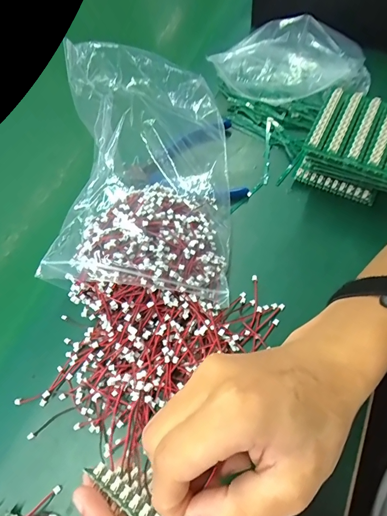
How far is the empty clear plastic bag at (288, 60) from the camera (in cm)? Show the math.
Edges: (215, 69), (361, 48)
Physical size ≈ 17.0 cm
Size in the image = √((361 - 215)² + (69 - 48)²) = 148 px
Focal length ≈ 350 px
Distance = focal length × physical size / size in the image = 350 × 17.0 / 148 = 40.2 cm
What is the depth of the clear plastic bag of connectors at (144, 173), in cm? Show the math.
Edges: (129, 46), (129, 283)
Physical size ≈ 21.9 cm
Size in the image = 283 - 46 = 237 px
Distance = focal length × physical size / size in the image = 350 × 21.9 / 237 = 32.3 cm
